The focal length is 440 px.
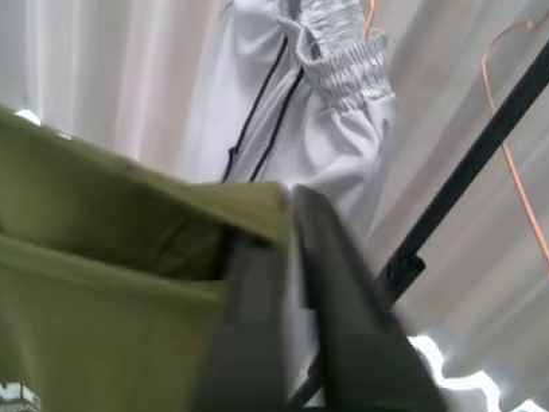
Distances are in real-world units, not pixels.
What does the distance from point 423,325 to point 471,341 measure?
14.5 cm

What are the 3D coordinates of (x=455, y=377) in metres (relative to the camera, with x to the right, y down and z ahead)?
(0.581, 0.553, 1.419)

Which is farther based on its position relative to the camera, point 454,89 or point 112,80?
point 112,80

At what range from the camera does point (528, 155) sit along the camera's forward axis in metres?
1.030

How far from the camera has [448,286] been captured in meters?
1.269

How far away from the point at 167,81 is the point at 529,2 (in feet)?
2.954

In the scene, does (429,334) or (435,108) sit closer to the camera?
(435,108)

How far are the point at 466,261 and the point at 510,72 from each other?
511mm

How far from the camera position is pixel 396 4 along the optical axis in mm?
959

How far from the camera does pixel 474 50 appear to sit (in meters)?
0.957

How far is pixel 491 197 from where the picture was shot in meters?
1.106

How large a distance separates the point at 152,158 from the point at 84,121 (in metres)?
0.265

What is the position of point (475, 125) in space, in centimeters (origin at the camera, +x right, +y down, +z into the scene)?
(46.4, -18.5, 103.2)

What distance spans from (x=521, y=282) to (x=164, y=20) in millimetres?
1181

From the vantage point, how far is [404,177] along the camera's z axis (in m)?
1.155

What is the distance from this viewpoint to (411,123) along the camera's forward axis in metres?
1.081

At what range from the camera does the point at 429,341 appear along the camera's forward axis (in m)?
1.405

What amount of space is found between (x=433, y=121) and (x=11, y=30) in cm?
131.2

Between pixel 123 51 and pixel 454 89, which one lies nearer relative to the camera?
pixel 454 89

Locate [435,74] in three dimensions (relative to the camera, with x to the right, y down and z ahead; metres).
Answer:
(0.363, -0.298, 1.009)

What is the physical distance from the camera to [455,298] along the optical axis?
128.8 cm
